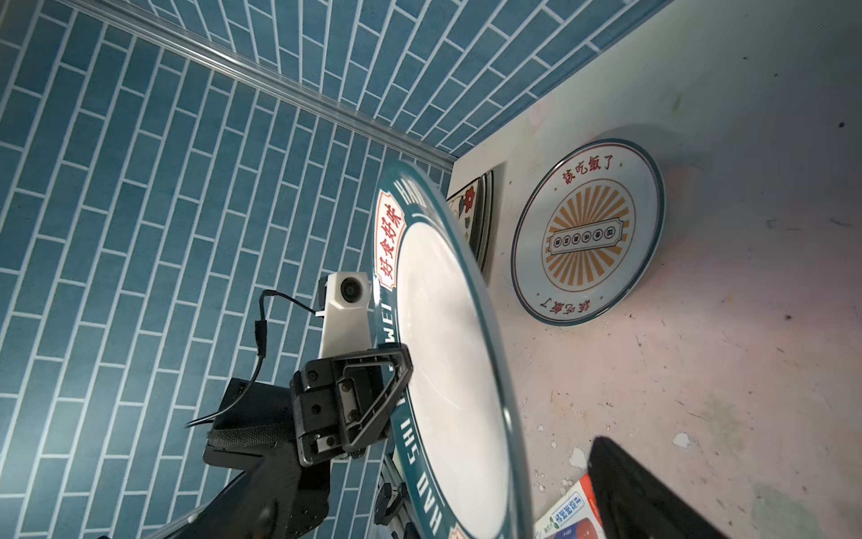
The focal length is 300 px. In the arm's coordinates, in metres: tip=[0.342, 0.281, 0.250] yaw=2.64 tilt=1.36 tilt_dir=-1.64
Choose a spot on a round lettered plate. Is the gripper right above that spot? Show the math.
Round lettered plate: at (588, 231)
Where the gripper would land: (782, 480)
Offset right in the picture ≈ -0.051 m
Offset up in the picture ≈ 0.238 m
Picture right, in the arm's axes = (cos(yaw), sin(yaw)) = (cos(2.64), sin(2.64)) = (-0.877, 0.481)
Picture up, in the arm's axes = (-sin(yaw), cos(yaw)) = (-0.481, -0.877)
Move = offset right · picture right + offset up · picture up = -0.051 · (-0.877, 0.481) + 0.238 · (-0.481, -0.877) = (-0.070, -0.233) m
New position = tip + move = (0.342, 0.281) + (-0.070, -0.233) = (0.272, 0.048) m
Length of the move = √((-0.070)² + (-0.233)²) = 0.243 m
Lined up (within 0.02 m)? 0.243 ≥ 0.02, so no
